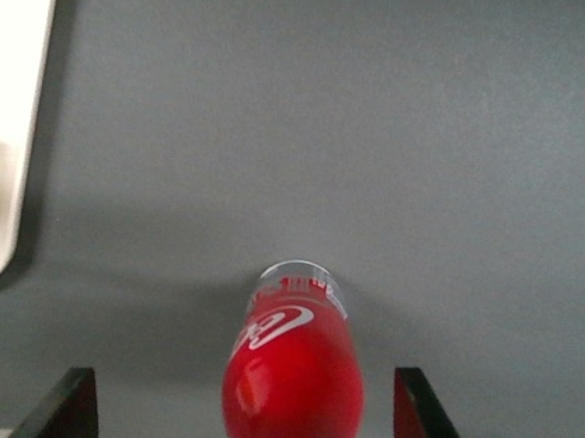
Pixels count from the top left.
Q1. Measure the sideways offset of the bottle from the jaws.
A1. right: 0.016 meters

Q2. What's the along-axis gap between the gripper tips and the bottle?
A2. 0.005 meters

Q3. How much up-down offset separates the bottle from the TCP's approach line in the tool frame?
A3. down: 0.008 meters

